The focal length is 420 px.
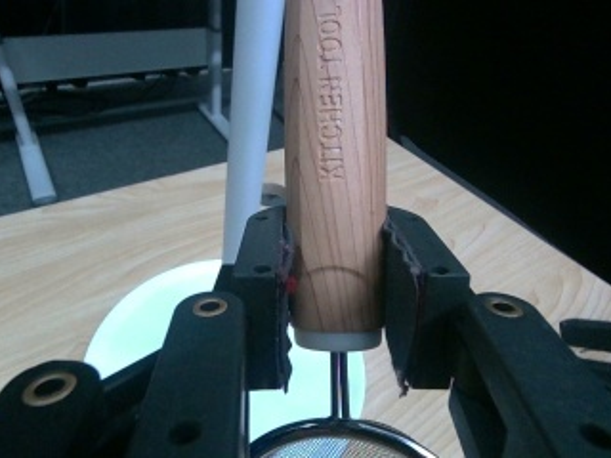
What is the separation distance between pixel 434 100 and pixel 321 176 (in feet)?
4.485

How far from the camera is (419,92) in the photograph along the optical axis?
1.372 meters

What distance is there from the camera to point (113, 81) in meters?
1.800

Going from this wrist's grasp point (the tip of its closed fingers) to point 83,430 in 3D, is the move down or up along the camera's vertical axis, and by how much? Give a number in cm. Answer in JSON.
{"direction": "down", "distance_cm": 1.9}

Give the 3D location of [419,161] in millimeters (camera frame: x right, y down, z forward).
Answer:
(166, -99, 612)

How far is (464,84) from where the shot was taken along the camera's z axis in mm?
1241

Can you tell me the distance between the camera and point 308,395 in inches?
11.92

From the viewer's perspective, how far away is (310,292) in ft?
0.320

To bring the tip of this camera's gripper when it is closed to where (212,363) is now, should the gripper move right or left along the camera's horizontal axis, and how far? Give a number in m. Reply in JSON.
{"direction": "left", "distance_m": 0.020}

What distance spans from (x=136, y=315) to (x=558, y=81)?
44.94 inches

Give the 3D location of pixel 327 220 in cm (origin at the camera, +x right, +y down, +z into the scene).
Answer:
(0.5, -0.2, 9.7)

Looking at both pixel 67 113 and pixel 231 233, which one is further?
pixel 67 113

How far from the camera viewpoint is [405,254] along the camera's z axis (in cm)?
8.7

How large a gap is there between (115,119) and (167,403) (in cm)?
176.8

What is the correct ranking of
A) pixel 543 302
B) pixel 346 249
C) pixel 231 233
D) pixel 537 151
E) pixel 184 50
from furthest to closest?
1. pixel 184 50
2. pixel 537 151
3. pixel 543 302
4. pixel 231 233
5. pixel 346 249

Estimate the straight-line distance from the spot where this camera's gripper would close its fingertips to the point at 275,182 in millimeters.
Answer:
409

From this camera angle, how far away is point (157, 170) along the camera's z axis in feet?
4.541

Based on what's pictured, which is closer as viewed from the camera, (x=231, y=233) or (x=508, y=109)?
(x=231, y=233)

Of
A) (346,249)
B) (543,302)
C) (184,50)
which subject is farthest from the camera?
(184,50)

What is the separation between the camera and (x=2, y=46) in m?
1.170

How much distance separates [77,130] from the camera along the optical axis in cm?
149.9

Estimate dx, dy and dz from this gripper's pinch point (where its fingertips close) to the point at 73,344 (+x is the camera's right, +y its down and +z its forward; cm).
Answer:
(-18.6, 8.2, 20.0)

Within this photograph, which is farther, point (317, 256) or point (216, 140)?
point (216, 140)

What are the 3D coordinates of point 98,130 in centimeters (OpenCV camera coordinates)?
(-77.4, -36.6, 151.9)

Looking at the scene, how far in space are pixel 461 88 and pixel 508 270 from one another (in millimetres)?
957

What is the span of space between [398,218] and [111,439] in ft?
0.249

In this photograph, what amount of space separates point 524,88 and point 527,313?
124.3 cm
